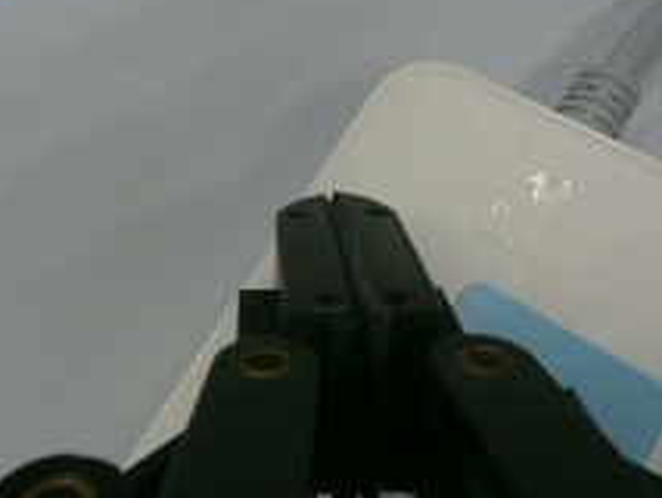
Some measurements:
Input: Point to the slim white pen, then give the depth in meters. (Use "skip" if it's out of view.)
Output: skip
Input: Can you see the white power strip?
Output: Yes.
